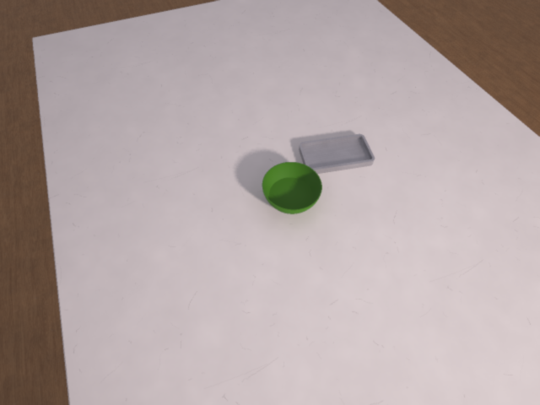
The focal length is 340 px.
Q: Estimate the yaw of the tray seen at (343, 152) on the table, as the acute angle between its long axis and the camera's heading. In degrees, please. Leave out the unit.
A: 77
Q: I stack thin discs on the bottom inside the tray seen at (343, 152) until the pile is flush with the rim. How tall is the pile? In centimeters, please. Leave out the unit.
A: 0.8
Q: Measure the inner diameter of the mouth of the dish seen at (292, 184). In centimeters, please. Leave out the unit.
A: 8.8
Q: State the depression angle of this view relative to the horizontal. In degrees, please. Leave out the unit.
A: 57
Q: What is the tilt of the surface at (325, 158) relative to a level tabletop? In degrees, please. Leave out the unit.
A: 0
